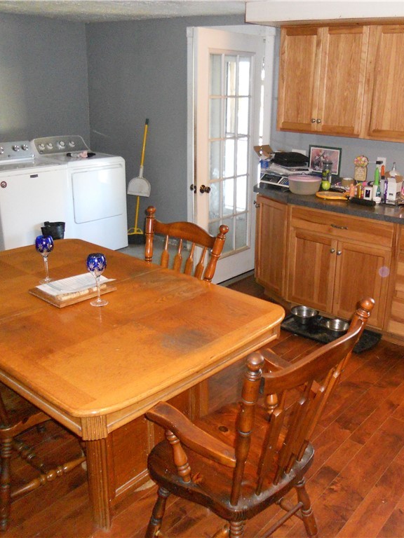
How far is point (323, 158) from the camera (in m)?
4.554
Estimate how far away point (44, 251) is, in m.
2.662
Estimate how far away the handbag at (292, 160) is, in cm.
455.6
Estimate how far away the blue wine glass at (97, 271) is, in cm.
245.6
